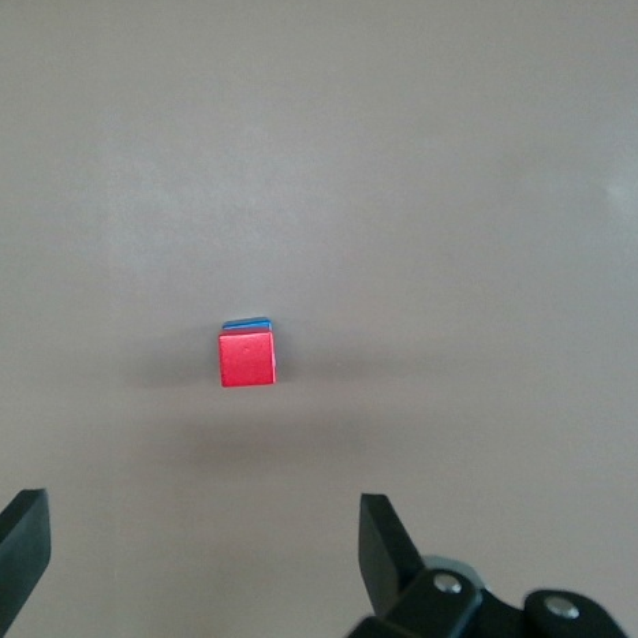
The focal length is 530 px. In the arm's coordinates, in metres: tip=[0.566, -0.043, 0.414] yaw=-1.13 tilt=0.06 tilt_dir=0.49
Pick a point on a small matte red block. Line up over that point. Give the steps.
Small matte red block: pixel (247, 364)
Where the gripper would land: (230, 359)
Error right in the picture ≈ 0.016 m
Error up in the picture ≈ -0.004 m
Picture right, in the arm's axes = (cos(yaw), sin(yaw)) = (cos(-1.13), sin(-1.13)) = (0.427, -0.904)
Picture up, in the arm's axes = (-sin(yaw), cos(yaw)) = (0.904, 0.427)
Move = error right * picture right + error up * picture up = 0.016 * (0.427, -0.904) + (-0.004) * (0.904, 0.427) = (0.003, -0.016) m
Target = tip + move = (0.566, -0.043) + (0.003, -0.016) = (0.569, -0.059) m
Distance to move = sqrt(0.003^2 + (-0.016)^2) = 0.016 m
Lined up before moving (within 0.02 m)? 0.016 < 0.02, so yes
